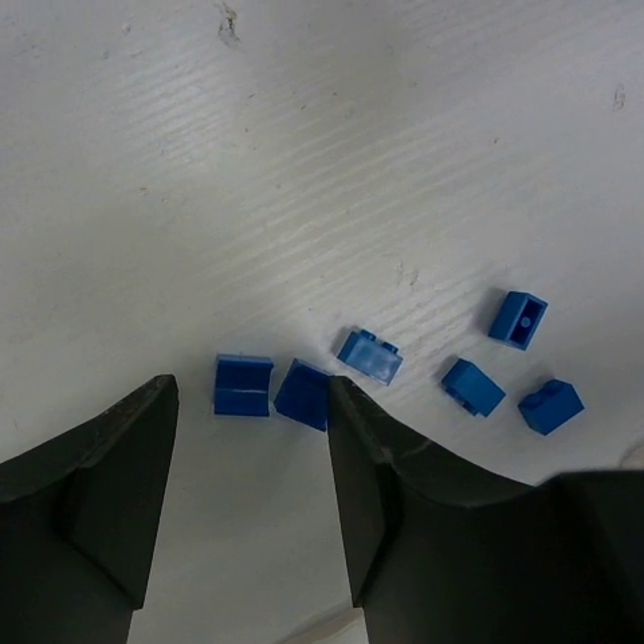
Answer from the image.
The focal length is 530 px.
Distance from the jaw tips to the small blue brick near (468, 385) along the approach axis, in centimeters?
0.5 centimeters
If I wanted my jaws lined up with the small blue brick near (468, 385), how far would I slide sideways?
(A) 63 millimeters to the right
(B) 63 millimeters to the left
A
